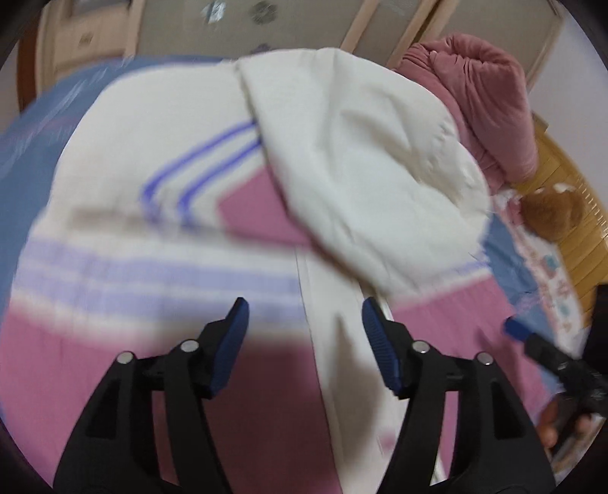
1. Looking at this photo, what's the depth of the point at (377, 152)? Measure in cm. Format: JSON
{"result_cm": 18.0}
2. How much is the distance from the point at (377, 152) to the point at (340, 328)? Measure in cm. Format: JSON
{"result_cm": 14.3}
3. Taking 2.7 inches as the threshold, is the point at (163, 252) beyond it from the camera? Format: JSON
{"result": true}
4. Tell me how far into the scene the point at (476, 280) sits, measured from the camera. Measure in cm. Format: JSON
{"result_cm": 24.8}
